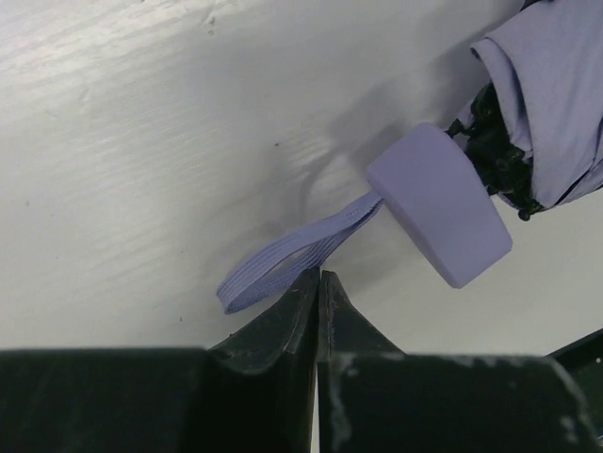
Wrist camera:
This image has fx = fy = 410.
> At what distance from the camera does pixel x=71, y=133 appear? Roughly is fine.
Roughly 130 millimeters.
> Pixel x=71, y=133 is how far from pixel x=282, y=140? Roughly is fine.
Roughly 64 millimeters.
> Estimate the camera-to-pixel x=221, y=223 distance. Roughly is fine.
Roughly 148 millimeters.
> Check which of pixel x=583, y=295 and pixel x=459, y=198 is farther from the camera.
Pixel x=583, y=295.
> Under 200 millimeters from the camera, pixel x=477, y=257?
Yes.
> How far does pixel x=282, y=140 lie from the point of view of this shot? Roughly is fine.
Roughly 140 millimeters.
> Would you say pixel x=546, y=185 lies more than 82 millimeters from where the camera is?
Yes.
